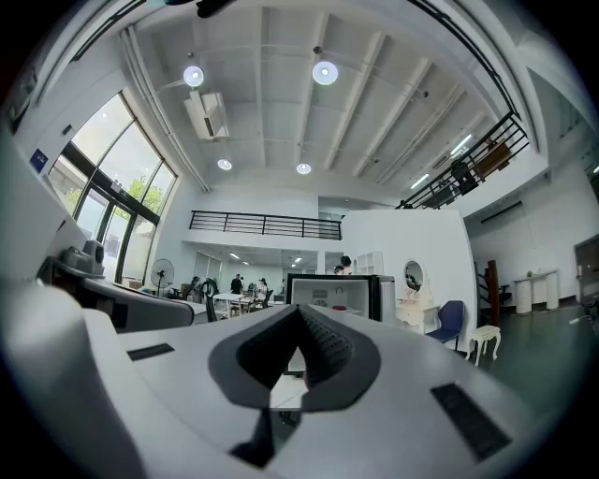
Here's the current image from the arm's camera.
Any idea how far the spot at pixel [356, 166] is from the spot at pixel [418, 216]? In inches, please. Roughly 176.9 inches in a straight line.
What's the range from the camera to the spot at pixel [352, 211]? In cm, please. Looks like 465.9 centimetres.
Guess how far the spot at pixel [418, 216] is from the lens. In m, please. Estimated at 2.087 metres.
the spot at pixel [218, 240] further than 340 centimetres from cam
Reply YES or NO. YES
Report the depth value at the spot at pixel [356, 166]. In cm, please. Estimated at 564.4 centimetres.
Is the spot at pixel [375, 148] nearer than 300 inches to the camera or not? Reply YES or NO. YES
